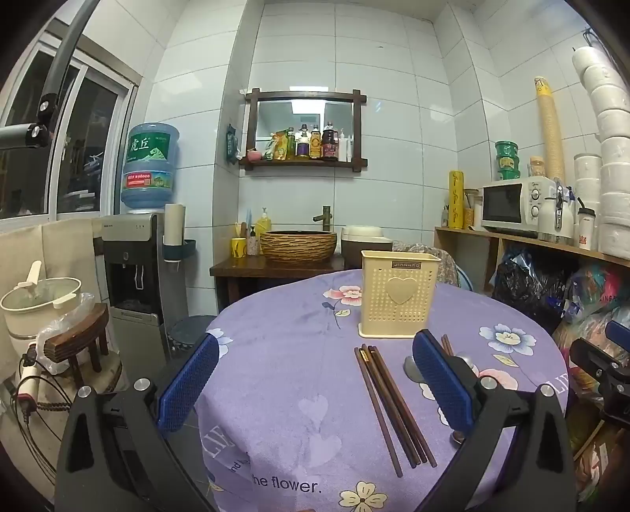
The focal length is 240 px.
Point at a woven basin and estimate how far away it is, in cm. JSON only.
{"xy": [278, 246], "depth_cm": 106.6}
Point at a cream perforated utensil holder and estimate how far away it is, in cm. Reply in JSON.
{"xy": [399, 281], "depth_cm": 40.2}
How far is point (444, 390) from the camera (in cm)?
7.2
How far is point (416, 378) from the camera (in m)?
0.297
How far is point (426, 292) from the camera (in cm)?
40.3
